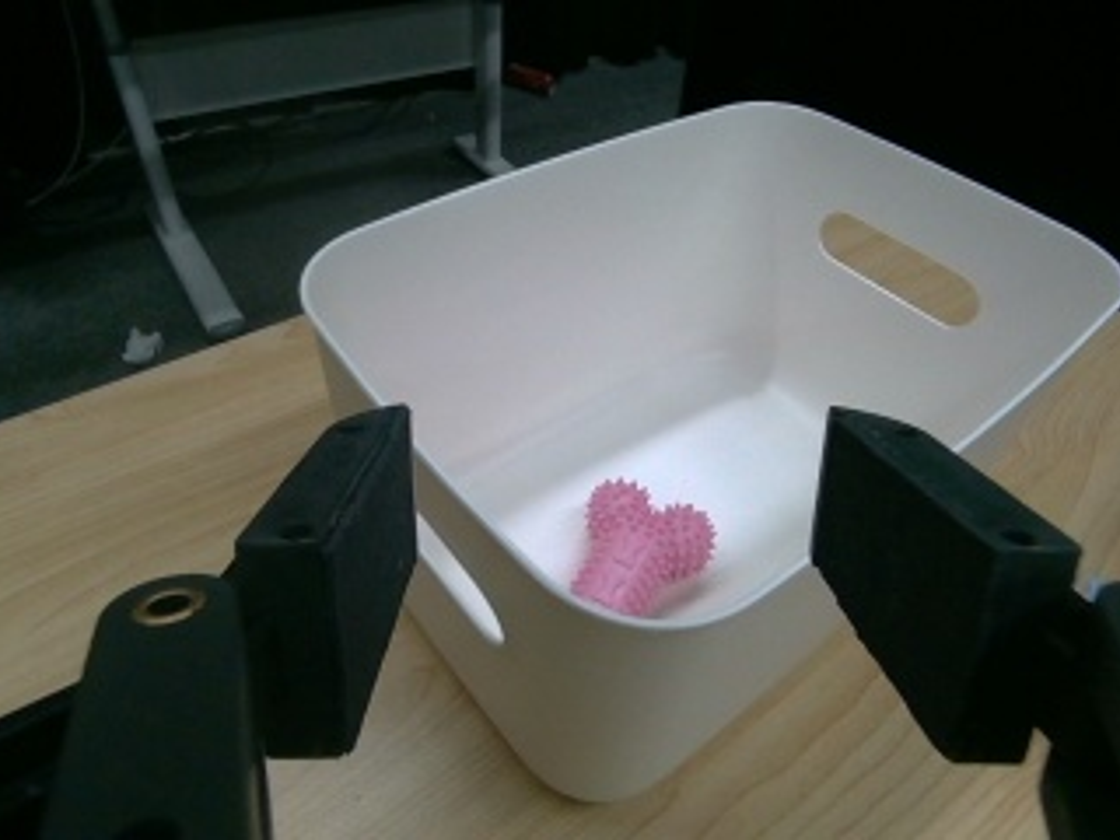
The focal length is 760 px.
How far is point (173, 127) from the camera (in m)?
1.866
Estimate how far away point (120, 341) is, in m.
1.383
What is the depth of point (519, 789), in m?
0.279
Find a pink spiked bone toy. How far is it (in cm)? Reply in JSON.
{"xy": [649, 544], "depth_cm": 31.7}
